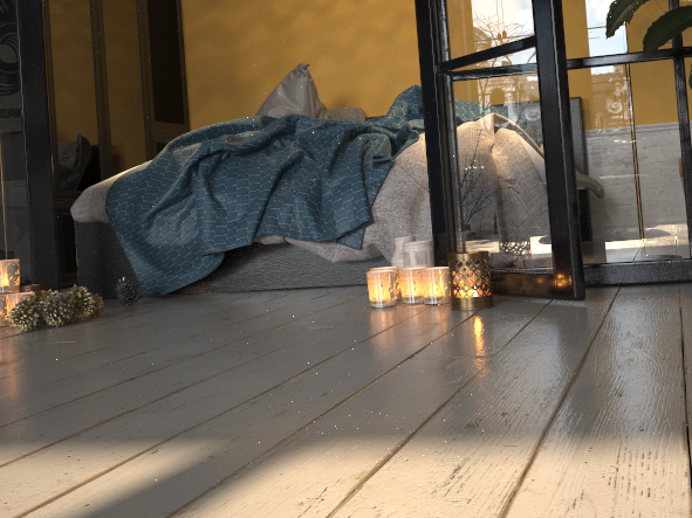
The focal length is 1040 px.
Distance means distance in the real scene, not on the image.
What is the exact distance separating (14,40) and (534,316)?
1988mm

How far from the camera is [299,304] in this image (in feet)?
10.2

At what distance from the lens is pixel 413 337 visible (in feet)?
7.07

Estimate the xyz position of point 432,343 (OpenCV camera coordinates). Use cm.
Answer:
(17, 16, 204)

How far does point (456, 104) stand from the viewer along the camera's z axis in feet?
9.50

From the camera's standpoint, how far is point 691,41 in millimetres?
2781

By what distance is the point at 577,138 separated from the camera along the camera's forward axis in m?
2.89

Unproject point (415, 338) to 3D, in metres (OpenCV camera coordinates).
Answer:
(0.14, 0.16, 2.14)

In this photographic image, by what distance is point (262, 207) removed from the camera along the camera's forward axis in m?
3.61

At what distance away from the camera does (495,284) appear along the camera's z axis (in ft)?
9.13

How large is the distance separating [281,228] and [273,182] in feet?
0.63

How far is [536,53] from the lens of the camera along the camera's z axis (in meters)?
2.52

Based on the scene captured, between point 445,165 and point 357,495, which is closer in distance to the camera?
point 357,495

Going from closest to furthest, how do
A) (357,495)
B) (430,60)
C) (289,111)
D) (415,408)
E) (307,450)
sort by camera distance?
1. (357,495)
2. (307,450)
3. (415,408)
4. (430,60)
5. (289,111)

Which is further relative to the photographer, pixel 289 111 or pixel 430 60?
pixel 289 111

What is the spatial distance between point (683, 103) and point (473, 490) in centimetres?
207

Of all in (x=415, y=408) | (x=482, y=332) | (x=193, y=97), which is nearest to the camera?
(x=415, y=408)

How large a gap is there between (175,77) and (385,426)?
4.95m

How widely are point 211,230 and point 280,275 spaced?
300 millimetres

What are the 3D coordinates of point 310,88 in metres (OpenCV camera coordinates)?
(-0.17, -0.83, 5.02)

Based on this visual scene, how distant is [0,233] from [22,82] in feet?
1.61

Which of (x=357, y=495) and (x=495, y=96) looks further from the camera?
(x=495, y=96)

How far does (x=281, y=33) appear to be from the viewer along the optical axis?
595cm
